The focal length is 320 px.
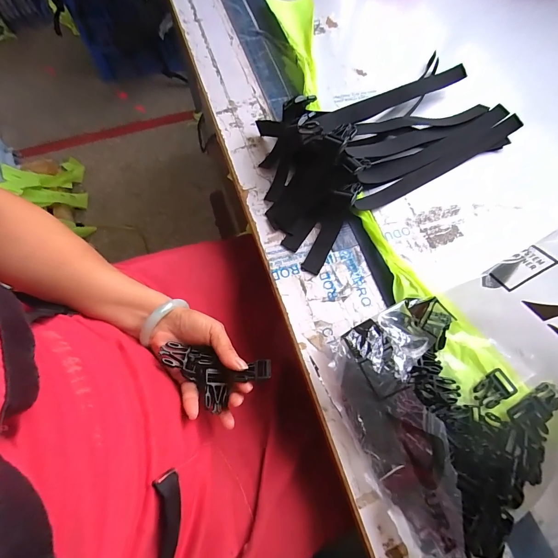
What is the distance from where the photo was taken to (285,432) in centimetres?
42.9

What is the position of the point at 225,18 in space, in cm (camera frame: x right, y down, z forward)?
(-9.7, -47.3, 57.4)

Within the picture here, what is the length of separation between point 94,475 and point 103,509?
0.025 meters

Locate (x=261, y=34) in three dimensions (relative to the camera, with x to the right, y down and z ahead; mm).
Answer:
(-31, -432, 560)

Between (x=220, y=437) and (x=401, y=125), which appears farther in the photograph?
(x=401, y=125)

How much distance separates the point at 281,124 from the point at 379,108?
17.2cm

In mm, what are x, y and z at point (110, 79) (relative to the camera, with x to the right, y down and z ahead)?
(-801, -949, 1503)

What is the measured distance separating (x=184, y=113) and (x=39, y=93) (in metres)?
0.804

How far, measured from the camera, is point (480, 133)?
48.8 cm

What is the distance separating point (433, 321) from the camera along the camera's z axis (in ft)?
1.238

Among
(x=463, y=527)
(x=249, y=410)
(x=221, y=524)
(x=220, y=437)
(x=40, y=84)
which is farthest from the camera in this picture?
(x=40, y=84)

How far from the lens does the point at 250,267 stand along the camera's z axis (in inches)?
18.38

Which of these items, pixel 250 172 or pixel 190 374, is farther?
pixel 250 172

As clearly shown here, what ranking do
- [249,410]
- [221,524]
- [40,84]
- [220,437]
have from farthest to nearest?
[40,84], [249,410], [220,437], [221,524]

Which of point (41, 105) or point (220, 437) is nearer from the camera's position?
point (220, 437)

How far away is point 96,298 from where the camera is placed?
0.348m

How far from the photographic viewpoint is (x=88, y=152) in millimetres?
1376

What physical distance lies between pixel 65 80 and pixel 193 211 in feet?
3.239

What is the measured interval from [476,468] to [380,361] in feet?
0.441

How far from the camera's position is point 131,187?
134.2cm

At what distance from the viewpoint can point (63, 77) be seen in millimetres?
1523

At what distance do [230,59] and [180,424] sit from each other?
0.576m

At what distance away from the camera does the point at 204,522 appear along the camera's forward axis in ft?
1.034
